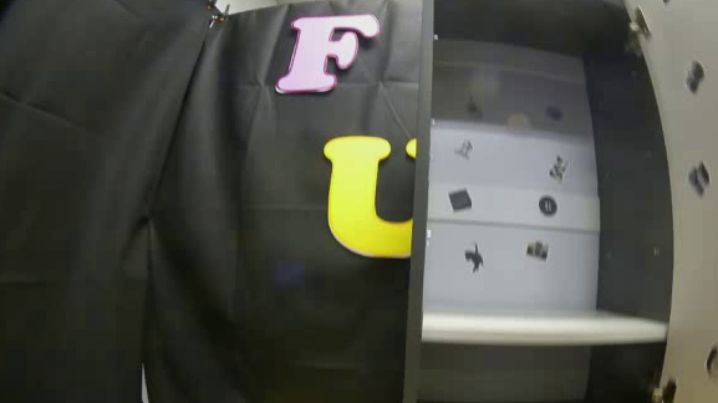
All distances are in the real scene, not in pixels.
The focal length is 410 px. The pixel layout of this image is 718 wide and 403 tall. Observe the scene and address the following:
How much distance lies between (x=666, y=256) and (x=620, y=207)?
0.181m

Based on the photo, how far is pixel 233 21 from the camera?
129.2 centimetres

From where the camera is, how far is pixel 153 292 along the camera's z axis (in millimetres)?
974

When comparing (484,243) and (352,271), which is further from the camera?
(352,271)

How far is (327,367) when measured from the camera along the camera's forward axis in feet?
2.696

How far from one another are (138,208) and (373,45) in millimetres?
858

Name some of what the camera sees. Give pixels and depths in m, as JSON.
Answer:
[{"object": "dark cabinet", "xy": [529, 235], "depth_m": 0.666}]

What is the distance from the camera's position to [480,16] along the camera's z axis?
2.192 ft

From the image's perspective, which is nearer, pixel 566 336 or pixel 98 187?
pixel 566 336

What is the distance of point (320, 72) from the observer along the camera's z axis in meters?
1.084

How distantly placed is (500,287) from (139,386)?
0.995 metres

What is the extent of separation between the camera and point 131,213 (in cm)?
98.6

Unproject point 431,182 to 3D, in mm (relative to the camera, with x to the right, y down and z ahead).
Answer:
(131, -42, 718)

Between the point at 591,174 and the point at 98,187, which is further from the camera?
the point at 98,187

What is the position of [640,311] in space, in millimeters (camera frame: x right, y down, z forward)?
(394, 161, 433)

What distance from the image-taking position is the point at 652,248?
43.1 cm

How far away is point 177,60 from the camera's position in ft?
3.849

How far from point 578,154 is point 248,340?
0.869 m
